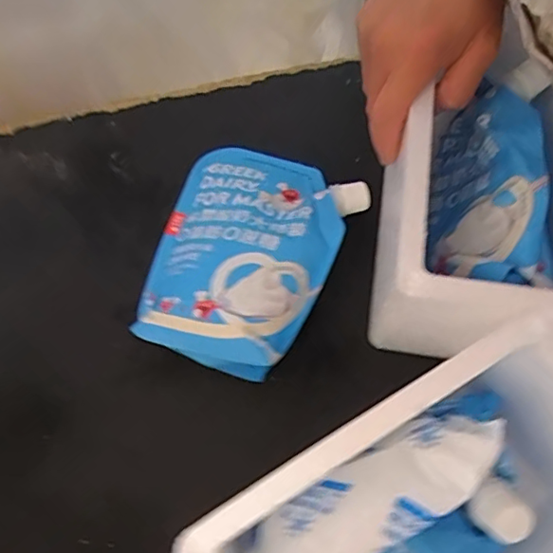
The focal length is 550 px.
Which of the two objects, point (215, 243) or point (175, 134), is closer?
point (215, 243)

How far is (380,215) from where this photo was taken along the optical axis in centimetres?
46.4

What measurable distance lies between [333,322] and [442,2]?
0.769 ft

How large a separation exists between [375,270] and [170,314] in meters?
0.170

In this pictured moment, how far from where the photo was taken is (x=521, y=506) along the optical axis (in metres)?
0.295

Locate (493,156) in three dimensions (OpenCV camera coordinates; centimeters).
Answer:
(14.9, -8.3, 38.3)

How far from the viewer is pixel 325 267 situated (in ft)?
1.350

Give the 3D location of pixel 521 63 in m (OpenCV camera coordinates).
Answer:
(0.169, -0.148, 0.388)

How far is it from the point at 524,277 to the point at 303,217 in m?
0.169

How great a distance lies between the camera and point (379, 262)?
450 mm

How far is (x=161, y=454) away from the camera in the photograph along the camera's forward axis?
15.95 inches

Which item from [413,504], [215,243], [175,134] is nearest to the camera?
[413,504]

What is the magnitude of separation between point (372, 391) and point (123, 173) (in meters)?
0.288

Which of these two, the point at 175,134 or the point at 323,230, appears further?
the point at 175,134

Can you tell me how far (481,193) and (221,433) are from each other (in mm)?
259

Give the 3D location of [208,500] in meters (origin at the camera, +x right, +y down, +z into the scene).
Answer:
(-0.050, 0.164, 0.396)

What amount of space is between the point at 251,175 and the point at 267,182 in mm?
17

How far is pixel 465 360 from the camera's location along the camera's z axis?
0.291 metres

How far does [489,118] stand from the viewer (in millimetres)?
386

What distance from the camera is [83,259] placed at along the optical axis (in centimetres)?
46.6

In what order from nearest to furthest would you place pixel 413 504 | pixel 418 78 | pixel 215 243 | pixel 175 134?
pixel 413 504
pixel 418 78
pixel 215 243
pixel 175 134

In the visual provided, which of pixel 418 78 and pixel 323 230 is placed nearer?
pixel 418 78

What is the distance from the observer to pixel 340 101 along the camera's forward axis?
51.3 centimetres
